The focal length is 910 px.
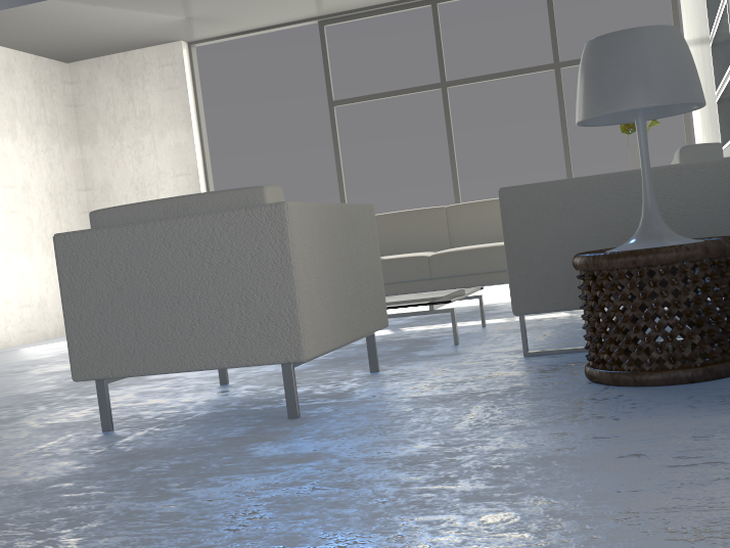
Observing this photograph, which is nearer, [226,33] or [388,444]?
[388,444]

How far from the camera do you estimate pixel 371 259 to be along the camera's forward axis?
3105mm

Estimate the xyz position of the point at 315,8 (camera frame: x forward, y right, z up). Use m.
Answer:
(7.68, -0.42, 2.23)

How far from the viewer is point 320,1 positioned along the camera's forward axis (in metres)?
7.48

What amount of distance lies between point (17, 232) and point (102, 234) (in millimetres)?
5505

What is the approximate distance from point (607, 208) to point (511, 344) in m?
0.79

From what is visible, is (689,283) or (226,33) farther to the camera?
(226,33)

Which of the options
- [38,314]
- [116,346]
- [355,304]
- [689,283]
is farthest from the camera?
[38,314]

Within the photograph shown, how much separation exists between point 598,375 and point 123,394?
1.91 metres

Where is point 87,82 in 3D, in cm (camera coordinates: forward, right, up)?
(855, -258, 178)

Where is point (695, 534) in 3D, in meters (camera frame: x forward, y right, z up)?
(1.21, 0.45, -0.35)

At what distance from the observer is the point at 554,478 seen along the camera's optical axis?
1572 mm

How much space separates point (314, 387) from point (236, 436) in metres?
0.70

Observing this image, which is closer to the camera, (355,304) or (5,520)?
(5,520)

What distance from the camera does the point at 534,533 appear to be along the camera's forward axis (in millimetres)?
1307

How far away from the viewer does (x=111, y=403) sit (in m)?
3.29

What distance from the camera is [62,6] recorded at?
270 inches

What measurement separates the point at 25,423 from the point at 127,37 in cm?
556

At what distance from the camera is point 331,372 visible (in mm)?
3367

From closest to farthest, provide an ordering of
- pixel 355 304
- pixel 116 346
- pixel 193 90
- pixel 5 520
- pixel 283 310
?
pixel 5 520 < pixel 283 310 < pixel 116 346 < pixel 355 304 < pixel 193 90

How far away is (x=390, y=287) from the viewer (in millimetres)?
5306

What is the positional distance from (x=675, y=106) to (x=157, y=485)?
1.73 metres

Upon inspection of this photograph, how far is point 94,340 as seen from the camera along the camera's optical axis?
8.72 ft
